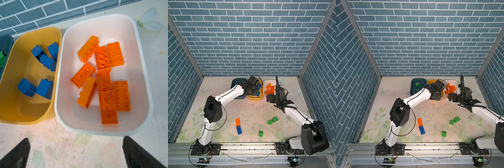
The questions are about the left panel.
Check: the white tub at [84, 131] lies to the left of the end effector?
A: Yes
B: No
B: No
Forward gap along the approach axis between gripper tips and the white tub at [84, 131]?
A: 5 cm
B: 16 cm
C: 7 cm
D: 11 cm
A: 5 cm
